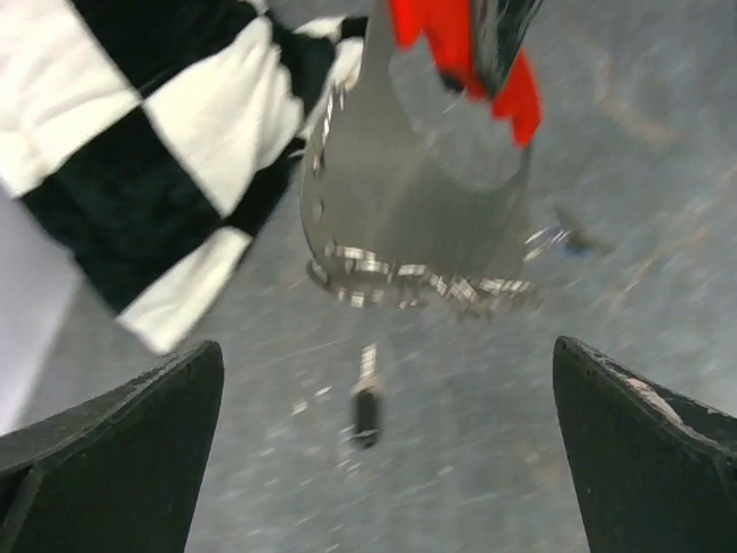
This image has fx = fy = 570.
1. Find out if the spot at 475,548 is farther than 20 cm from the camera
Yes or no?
Yes
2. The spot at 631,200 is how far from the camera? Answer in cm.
Roughly 45.5 cm.
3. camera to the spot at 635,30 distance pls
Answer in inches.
Depth: 21.0 in.
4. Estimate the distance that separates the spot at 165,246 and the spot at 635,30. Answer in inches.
~19.8 in
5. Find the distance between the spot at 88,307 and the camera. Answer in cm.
The camera is 66.9 cm from the spot at 88,307.
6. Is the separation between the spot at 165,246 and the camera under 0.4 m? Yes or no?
No
